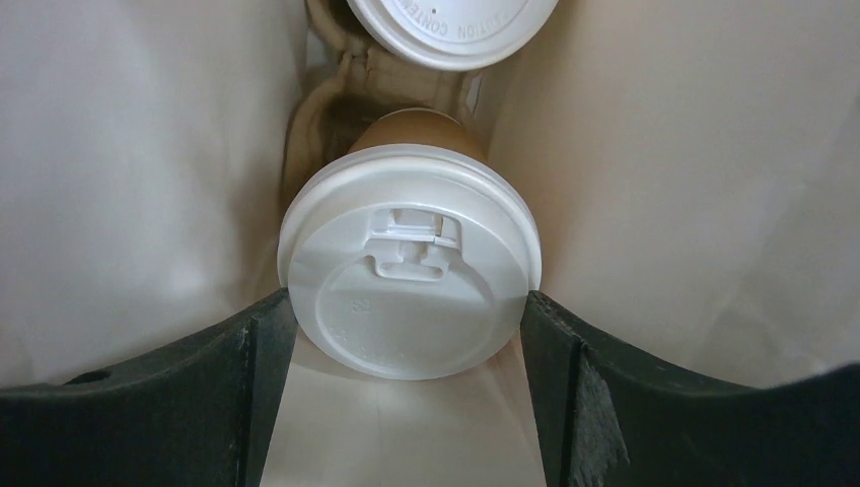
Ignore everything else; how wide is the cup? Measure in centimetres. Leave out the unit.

8.2

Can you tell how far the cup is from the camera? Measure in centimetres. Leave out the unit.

13.8

